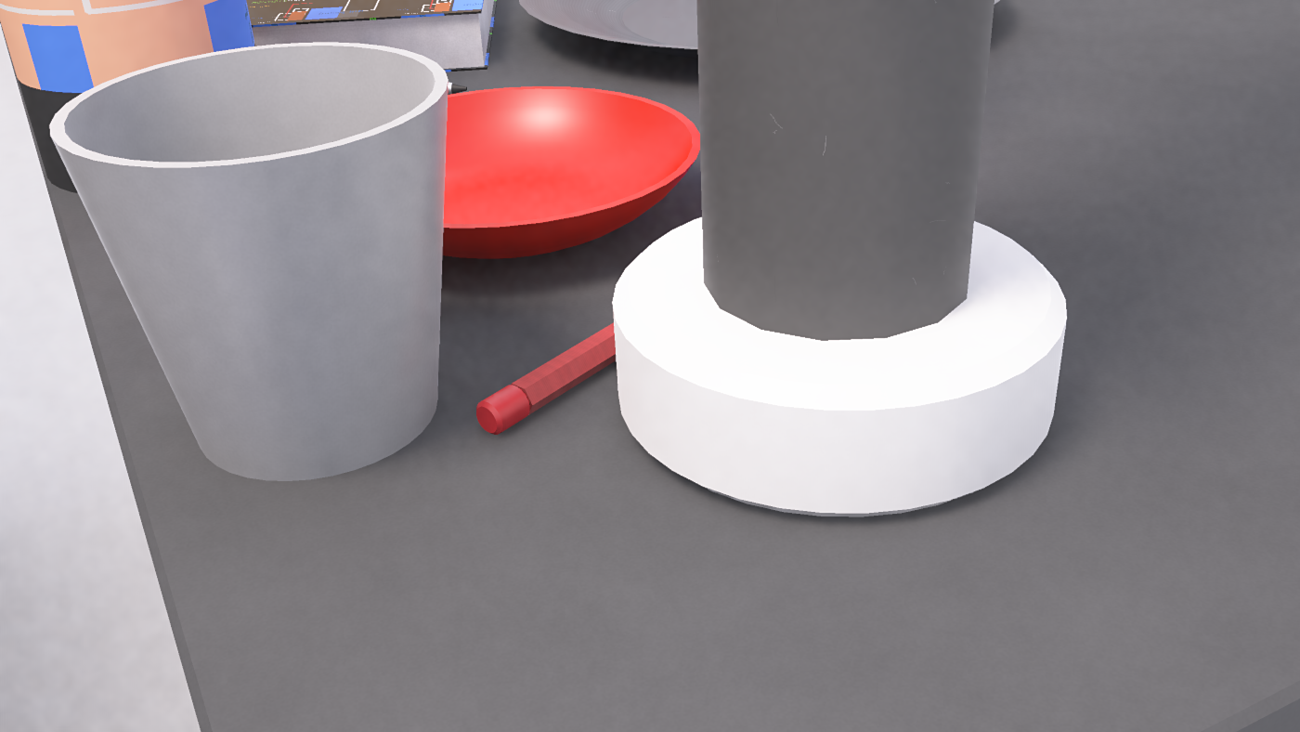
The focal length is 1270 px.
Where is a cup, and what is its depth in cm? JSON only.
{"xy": [279, 244], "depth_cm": 26.8}
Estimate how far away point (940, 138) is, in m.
0.268
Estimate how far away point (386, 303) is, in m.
0.292
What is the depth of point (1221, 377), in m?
0.332
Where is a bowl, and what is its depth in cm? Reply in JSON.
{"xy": [555, 166], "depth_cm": 47.1}
